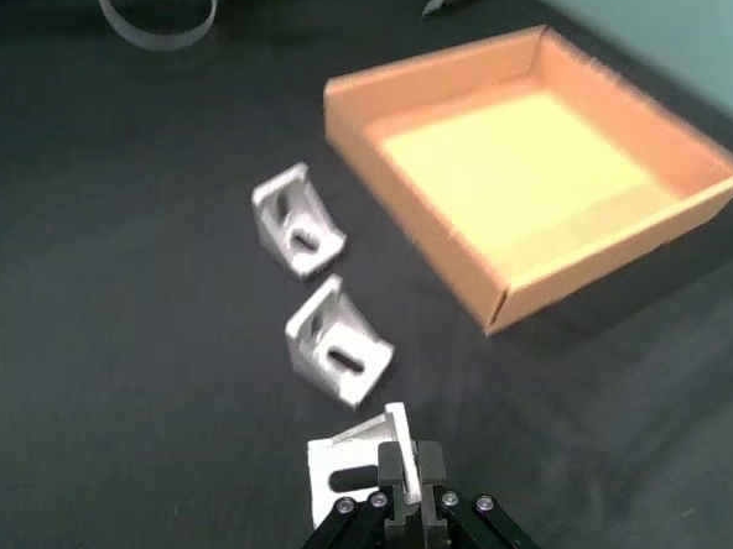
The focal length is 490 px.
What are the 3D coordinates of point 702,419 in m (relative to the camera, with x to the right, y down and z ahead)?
(0.173, 0.075, 0.245)

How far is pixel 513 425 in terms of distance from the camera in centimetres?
23.8

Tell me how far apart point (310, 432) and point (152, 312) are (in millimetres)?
112

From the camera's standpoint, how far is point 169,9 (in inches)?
18.63

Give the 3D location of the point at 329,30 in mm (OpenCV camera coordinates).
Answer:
(-35, -234, 469)

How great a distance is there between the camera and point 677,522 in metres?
0.21

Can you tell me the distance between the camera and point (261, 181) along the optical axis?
33.6 centimetres

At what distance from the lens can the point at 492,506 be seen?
12.8 cm

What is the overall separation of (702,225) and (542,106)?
0.507ft

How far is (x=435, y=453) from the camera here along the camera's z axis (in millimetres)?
150

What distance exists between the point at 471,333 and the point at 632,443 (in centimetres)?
9.5

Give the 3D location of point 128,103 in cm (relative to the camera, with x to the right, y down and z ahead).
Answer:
(-18.6, -13.4, 38.3)

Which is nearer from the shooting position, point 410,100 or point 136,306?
point 136,306

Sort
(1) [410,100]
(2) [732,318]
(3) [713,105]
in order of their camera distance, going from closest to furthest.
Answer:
(2) [732,318]
(1) [410,100]
(3) [713,105]

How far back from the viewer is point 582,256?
25.4cm

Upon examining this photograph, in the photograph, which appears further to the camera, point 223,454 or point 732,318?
point 732,318

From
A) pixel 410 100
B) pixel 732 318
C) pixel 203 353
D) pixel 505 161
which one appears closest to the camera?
pixel 203 353

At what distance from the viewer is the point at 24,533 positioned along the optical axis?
202mm

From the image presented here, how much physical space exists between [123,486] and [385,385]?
12.8cm

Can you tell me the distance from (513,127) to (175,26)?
0.32m

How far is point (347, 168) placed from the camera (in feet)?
1.14

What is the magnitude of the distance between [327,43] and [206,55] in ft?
0.36
